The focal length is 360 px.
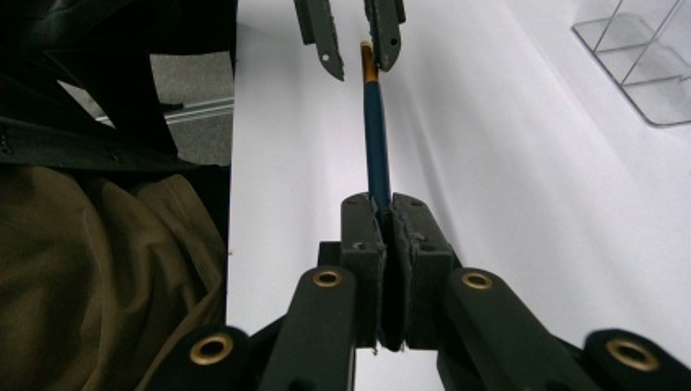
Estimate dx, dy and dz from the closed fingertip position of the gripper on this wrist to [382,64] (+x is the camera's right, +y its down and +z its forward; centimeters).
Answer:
(0.8, -6.4, 4.3)

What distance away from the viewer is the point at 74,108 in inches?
14.91

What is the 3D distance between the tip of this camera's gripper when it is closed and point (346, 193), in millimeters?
131

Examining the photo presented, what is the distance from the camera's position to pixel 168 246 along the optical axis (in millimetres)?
315

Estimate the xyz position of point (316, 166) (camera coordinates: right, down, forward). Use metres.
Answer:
(-0.020, -0.021, 0.258)

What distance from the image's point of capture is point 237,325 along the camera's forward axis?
0.665 ft

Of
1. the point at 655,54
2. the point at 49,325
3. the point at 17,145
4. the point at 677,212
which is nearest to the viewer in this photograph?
the point at 677,212

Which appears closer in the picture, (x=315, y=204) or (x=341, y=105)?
(x=315, y=204)

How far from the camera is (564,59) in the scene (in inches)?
11.38

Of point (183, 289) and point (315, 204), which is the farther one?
point (183, 289)

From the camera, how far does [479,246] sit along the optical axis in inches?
8.29

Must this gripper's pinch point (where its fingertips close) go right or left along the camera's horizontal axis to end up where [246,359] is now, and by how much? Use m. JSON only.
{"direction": "left", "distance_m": 0.024}

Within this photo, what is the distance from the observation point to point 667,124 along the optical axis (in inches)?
9.51

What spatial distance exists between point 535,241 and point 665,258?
67 millimetres

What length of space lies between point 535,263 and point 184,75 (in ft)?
4.633

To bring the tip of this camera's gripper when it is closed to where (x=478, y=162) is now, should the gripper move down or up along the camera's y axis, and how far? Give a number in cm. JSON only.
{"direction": "up", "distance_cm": 3.0}

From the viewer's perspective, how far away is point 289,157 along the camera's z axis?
0.875 ft

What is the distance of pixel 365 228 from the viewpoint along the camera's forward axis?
85 mm

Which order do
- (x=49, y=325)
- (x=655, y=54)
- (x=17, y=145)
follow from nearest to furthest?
(x=49, y=325)
(x=655, y=54)
(x=17, y=145)

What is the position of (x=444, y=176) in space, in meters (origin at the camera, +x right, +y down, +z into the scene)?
(0.067, -0.013, 0.241)

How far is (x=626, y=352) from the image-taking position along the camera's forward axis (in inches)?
2.13

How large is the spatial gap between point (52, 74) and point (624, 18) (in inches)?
22.04

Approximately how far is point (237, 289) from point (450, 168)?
0.160 metres

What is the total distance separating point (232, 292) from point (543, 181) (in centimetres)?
20.9

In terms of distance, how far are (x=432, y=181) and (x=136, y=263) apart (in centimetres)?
24.9

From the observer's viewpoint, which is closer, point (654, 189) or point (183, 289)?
point (654, 189)

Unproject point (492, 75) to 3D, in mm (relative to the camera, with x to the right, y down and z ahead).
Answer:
(121, -98, 289)
